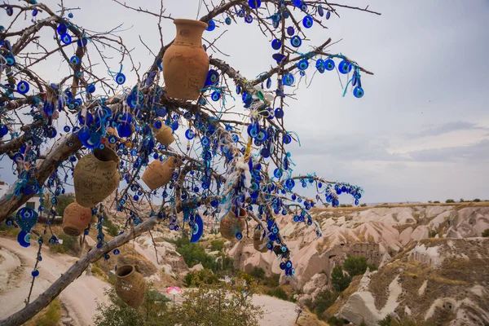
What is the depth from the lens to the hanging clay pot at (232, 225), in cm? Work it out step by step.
Opposite edges: (232, 208), (232, 240)
True size across the line of sight ≈ 31.7 cm
Apparent size = 240 - 208 = 32 px
Focal length ≈ 330 px
Depth = focal length * true size / apparent size = 330 * 31.7 / 32 = 326.9 cm
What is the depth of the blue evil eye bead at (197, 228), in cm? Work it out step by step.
Opposite edges: (199, 214), (194, 243)
True size across the line of sight ≈ 21.4 cm
Apparent size = sqrt((199 - 194)^2 + (243 - 214)^2) = 29 px
Depth = focal length * true size / apparent size = 330 * 21.4 / 29 = 243.5 cm
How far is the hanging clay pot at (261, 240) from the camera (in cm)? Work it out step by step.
Opposite edges: (258, 229), (261, 252)
True size across the line of sight ≈ 29.7 cm
Apparent size = sqrt((261 - 258)^2 + (252 - 229)^2) = 23 px
Depth = focal length * true size / apparent size = 330 * 29.7 / 23 = 426.1 cm
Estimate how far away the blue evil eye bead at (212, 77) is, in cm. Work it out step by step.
Opposite edges: (211, 69), (211, 85)
True size across the line of sight ≈ 11.7 cm
Apparent size = 85 - 69 = 16 px
Depth = focal length * true size / apparent size = 330 * 11.7 / 16 = 241.3 cm
